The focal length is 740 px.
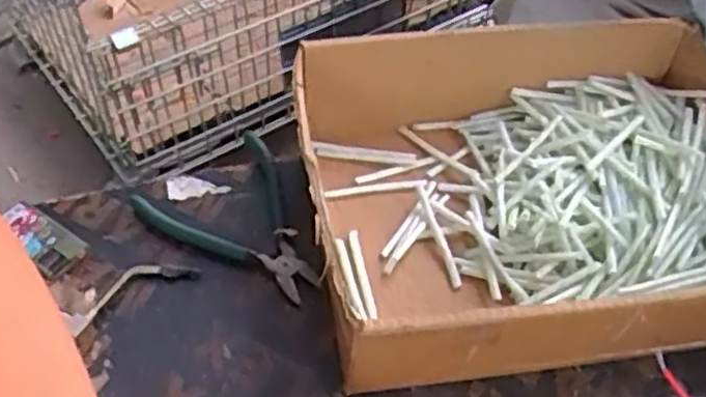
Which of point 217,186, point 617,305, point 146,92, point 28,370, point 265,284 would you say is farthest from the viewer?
point 146,92

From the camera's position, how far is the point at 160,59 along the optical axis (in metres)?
1.048

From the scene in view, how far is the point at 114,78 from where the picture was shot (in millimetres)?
1015

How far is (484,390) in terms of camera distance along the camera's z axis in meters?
0.479

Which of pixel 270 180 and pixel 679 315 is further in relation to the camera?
pixel 270 180

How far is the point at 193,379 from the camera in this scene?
0.475m

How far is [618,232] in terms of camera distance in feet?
1.671

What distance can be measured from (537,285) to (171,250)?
0.264 m

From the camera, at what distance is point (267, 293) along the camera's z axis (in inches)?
20.38

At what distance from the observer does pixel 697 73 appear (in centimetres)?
57.5

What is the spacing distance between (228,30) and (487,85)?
1.884 ft

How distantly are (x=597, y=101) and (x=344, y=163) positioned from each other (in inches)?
8.27

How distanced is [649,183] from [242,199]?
0.302 meters

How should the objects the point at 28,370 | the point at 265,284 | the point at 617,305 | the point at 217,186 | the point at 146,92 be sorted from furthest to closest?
the point at 146,92 > the point at 217,186 > the point at 265,284 > the point at 617,305 > the point at 28,370

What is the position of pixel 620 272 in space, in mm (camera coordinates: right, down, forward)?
(182, 50, 497)

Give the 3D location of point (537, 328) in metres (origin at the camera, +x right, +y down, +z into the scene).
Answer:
(0.106, 0.074, 0.418)

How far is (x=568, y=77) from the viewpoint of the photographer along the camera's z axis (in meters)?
0.598

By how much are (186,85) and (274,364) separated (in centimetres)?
70.0

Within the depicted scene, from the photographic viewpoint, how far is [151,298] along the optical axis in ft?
1.682

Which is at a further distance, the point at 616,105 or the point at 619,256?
the point at 616,105

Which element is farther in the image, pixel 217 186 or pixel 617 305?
pixel 217 186

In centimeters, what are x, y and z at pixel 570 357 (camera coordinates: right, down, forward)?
(13.9, 10.2, 46.6)

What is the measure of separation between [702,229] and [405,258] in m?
0.210
